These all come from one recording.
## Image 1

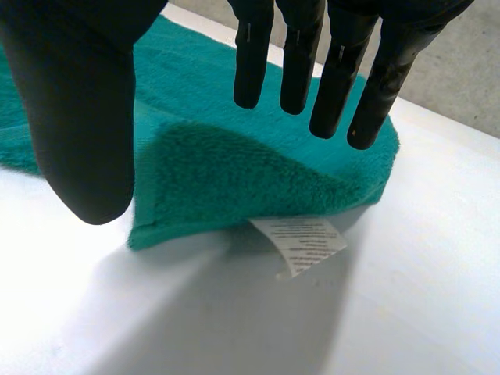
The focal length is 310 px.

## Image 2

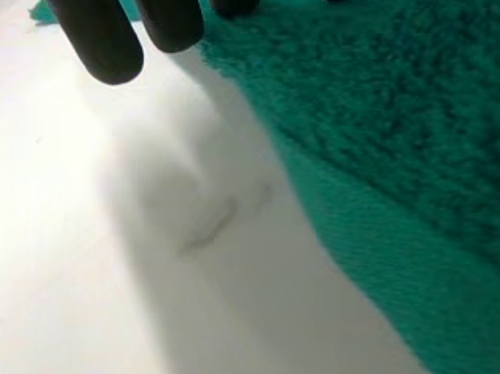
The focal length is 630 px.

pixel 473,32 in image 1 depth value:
502 mm
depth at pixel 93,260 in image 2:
177 mm
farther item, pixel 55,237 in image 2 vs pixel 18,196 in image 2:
Pixel 18,196 in image 2
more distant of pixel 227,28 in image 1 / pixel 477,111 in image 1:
Pixel 227,28 in image 1
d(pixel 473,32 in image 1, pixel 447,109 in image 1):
126 mm
